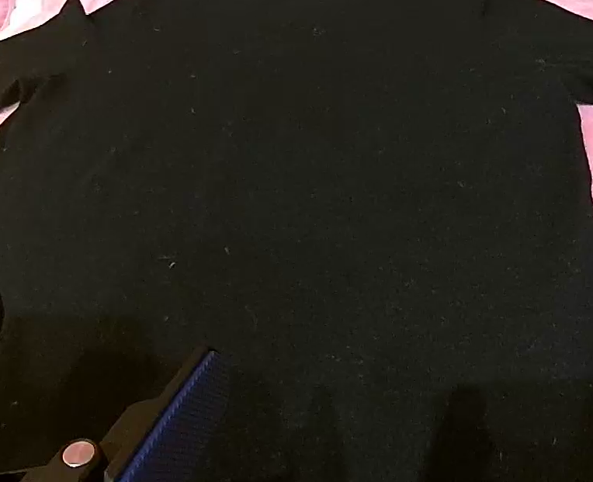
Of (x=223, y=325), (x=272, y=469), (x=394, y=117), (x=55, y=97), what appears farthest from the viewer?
(x=55, y=97)

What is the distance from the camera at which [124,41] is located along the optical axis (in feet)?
1.151

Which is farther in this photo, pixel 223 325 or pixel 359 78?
pixel 359 78

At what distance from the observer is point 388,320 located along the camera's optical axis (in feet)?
0.524

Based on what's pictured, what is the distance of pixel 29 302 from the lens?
193 millimetres

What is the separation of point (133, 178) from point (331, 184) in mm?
102

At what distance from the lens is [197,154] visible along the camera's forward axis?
0.236 meters

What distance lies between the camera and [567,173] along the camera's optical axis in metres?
0.177

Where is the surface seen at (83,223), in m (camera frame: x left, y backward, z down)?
(0.105, -0.218, -0.007)

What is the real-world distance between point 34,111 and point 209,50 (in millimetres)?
138

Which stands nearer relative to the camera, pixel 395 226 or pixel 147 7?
pixel 395 226

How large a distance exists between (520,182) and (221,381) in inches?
5.66

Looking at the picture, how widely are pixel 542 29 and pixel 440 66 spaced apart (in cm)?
10.2

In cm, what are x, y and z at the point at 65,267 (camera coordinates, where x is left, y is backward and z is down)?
(10.7, -20.2, 1.3)

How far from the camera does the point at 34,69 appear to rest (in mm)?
348

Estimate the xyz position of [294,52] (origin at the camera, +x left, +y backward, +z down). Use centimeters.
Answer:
(0.5, -29.2, -11.9)

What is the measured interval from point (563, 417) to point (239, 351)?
0.109 m

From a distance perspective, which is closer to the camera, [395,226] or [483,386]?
[483,386]

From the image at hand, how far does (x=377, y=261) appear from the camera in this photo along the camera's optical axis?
177 millimetres

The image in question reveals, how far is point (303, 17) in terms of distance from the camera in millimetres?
327

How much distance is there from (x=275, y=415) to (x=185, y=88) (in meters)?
0.210

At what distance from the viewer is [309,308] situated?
16.9cm

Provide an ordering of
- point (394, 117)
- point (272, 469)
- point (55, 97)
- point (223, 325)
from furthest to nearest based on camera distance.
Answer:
point (55, 97)
point (394, 117)
point (223, 325)
point (272, 469)
